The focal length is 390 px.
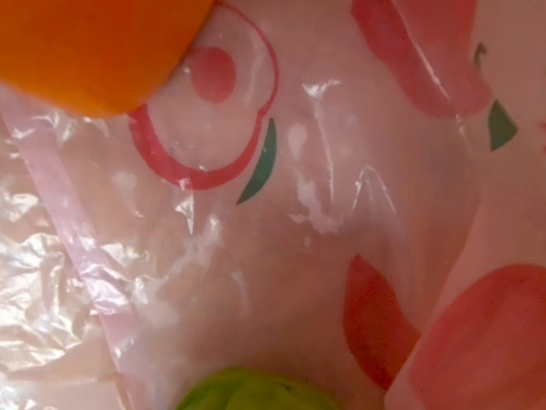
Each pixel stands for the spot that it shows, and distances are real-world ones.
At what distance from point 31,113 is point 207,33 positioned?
5.3 centimetres

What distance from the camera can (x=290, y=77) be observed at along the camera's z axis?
0.118m

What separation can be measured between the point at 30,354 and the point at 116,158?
6.0 centimetres

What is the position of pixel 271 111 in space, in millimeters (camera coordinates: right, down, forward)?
(0, -26, 118)

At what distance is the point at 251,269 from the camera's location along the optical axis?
0.119 meters

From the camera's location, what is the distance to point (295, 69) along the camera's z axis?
11.8cm

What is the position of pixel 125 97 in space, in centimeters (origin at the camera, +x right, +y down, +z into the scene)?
(-3.9, -2.6, 10.4)

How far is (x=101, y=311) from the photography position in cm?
11.5

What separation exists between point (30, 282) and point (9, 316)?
1.1 cm

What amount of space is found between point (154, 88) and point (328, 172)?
0.055 metres

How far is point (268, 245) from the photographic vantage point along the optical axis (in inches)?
4.70

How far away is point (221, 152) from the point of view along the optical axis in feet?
0.383

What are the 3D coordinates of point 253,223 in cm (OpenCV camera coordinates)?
(-0.6, 0.5, 11.9)

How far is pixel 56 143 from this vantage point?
11.1cm

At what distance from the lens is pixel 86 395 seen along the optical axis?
11.6 cm

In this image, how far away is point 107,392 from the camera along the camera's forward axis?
0.117m

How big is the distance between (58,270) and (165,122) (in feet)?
0.168
